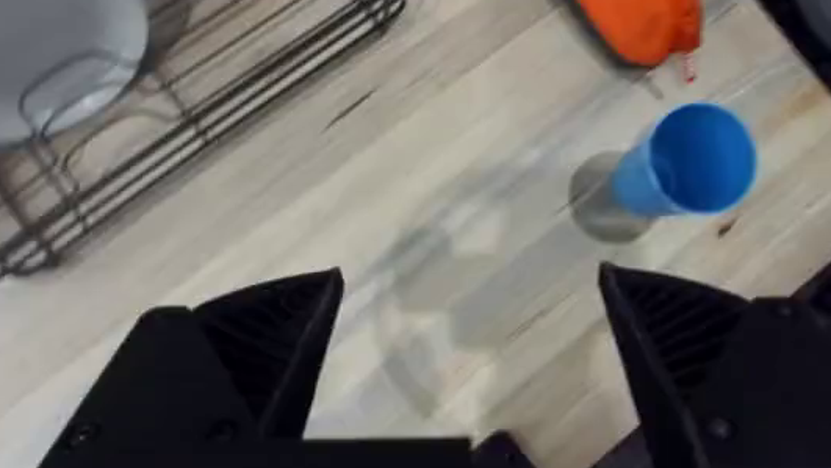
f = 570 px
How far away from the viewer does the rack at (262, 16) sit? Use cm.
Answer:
approx. 47 cm
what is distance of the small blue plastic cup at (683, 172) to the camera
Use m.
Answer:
approx. 0.46 m
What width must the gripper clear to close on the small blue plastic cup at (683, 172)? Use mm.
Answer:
approx. 93 mm
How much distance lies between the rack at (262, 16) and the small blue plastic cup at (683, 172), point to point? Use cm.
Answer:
approx. 37 cm
